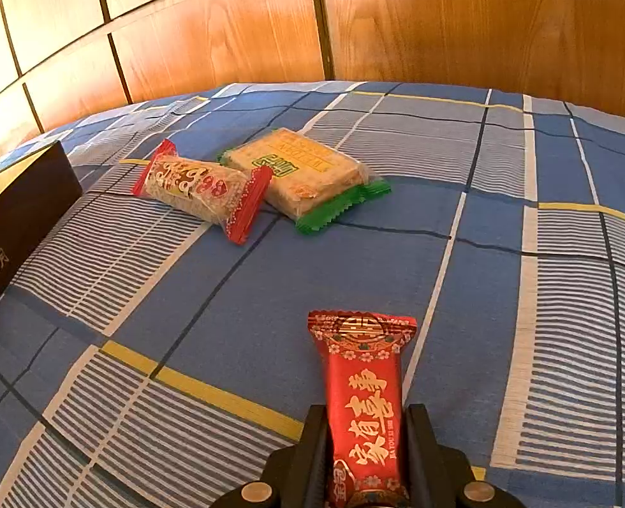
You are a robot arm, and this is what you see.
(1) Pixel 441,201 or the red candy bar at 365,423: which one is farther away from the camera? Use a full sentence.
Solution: Comparing how far pixel 441,201 and the red candy bar at 365,423 are from the camera, the farther is pixel 441,201.
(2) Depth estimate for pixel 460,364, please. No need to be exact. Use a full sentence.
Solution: The distance between the camera and pixel 460,364 comes out to 12 cm.
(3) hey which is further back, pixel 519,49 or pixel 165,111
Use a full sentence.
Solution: Of pixel 519,49 and pixel 165,111, the more distant from the viewpoint is pixel 165,111.
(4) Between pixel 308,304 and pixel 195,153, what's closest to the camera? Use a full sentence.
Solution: In the depth comparison of pixel 308,304 and pixel 195,153, the closer one is pixel 308,304.
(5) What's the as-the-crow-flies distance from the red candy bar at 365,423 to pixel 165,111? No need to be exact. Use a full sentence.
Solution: From the red candy bar at 365,423 to pixel 165,111 it is 45 cm.
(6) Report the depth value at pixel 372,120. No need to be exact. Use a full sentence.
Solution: From the lens, pixel 372,120 is about 31 cm away.
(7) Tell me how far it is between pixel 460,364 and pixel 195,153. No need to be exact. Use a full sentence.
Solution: In the real scene, pixel 460,364 and pixel 195,153 are separated by 26 cm, point to point.
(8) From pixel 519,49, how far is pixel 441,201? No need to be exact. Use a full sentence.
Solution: The distance from pixel 519,49 to pixel 441,201 is 28 cm.
